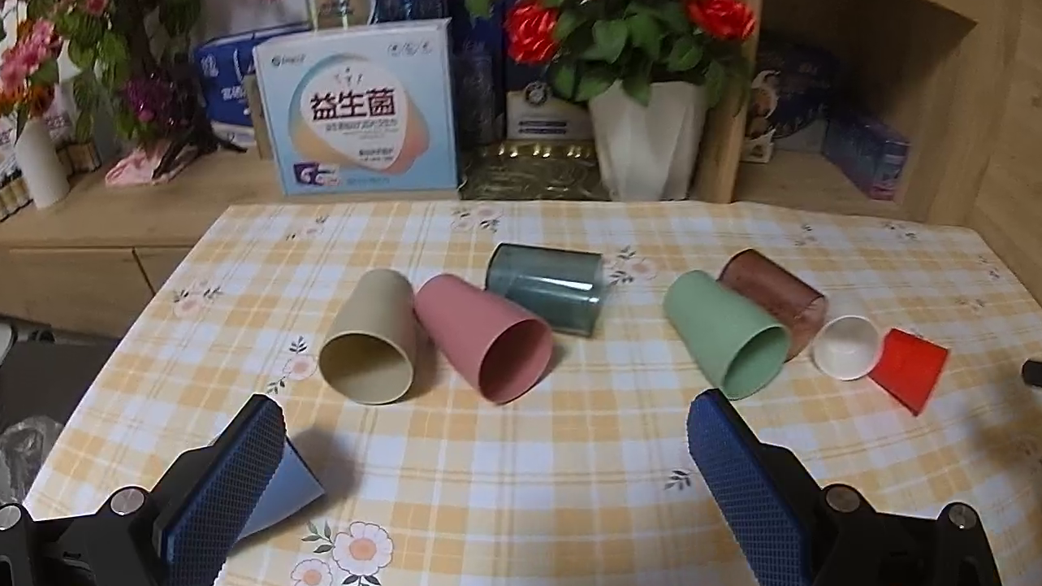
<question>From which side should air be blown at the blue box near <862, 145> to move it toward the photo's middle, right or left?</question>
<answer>right</answer>
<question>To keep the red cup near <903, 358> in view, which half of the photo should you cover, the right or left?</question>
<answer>left</answer>
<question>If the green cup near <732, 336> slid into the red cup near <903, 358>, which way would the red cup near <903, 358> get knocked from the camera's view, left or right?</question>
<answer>right</answer>
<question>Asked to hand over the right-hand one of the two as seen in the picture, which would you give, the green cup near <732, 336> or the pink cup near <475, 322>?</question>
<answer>the green cup</answer>
